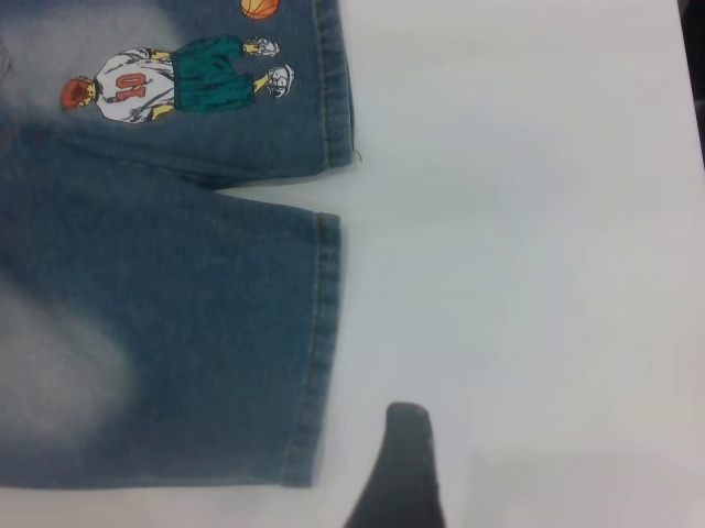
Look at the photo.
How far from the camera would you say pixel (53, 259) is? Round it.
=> Around 45 cm.
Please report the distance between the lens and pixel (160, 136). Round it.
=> Around 47 cm.
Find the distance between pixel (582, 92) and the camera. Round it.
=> Around 45 cm.
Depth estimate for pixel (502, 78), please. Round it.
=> Around 46 cm.
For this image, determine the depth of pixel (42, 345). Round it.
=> Around 44 cm.
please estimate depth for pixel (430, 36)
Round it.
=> Around 47 cm.
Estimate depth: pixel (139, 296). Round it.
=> Around 44 cm.
